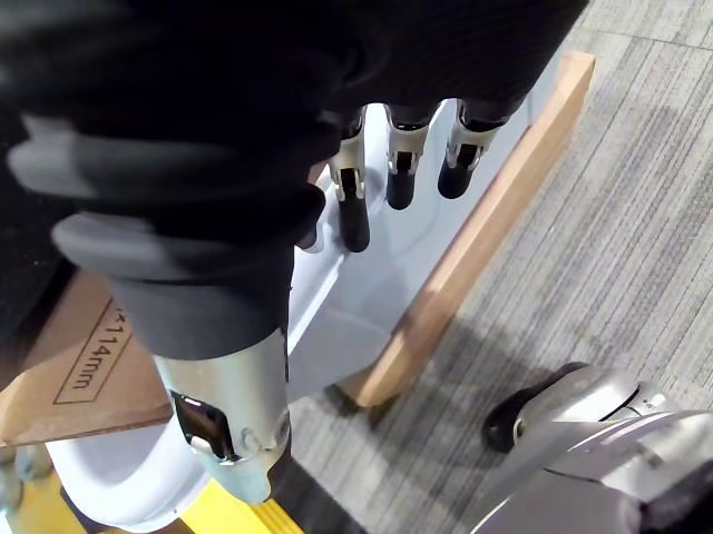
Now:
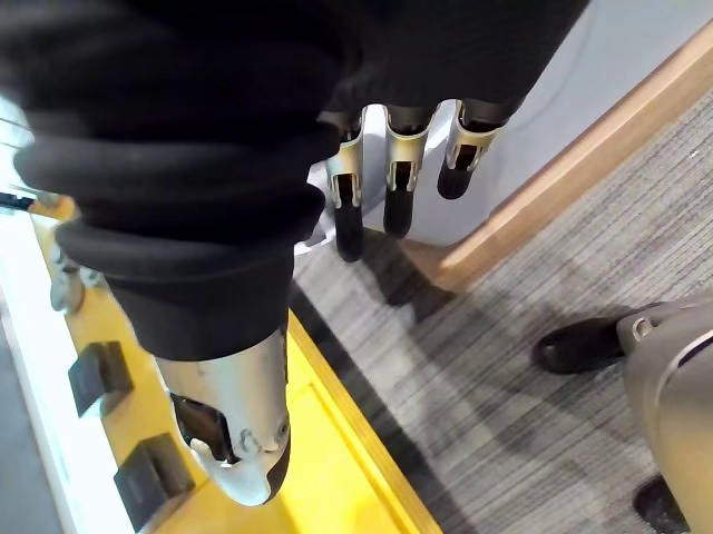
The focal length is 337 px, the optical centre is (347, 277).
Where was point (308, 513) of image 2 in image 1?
out of view
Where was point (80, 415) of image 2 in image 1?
out of view
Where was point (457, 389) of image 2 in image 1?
[427, 492]
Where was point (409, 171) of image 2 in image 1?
on the gripper
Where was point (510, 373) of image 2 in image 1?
[470, 461]
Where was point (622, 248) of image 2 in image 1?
[523, 320]
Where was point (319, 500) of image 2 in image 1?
out of view
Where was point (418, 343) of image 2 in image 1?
[378, 450]
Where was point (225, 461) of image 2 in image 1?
on the gripper
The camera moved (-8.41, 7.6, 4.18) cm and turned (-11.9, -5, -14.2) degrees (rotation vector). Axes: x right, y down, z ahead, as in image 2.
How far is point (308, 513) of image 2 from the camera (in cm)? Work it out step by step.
In image 1: out of view, so can't triangulate
Depth by eye ≈ 46.4 cm
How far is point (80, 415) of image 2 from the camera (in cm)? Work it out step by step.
In image 1: out of view, so can't triangulate
Depth by eye ≈ 60.3 cm
